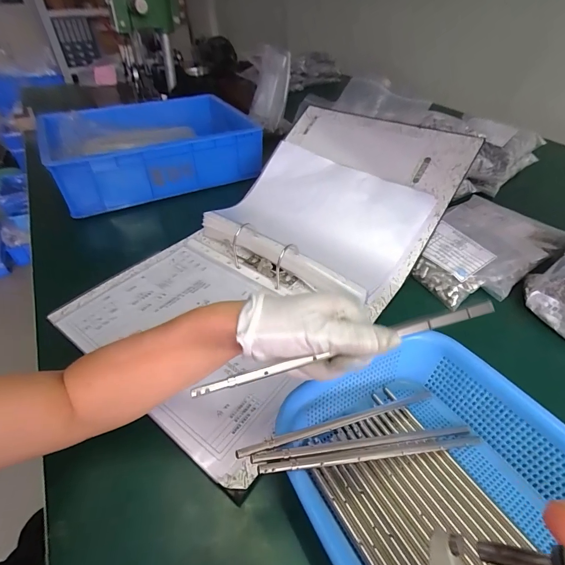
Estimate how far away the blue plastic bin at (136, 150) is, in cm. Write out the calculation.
Edges: (40, 161), (262, 135)
Actual span ≈ 47.9 cm
Span in pixels = √((262 - 40)² + (161 - 135)²) = 224 px
Focal length ≈ 330 px
Distance = focal length · actual span / span in pixels = 330 · 47.9 / 224 = 70.6 cm
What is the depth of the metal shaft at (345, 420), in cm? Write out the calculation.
Edges: (235, 454), (429, 394)
Actual span ≈ 17.8 cm
Span in pixels = √((429 - 235)² + (454 - 394)²) = 203 px
Distance = focal length · actual span / span in pixels = 330 · 17.8 / 203 = 28.9 cm
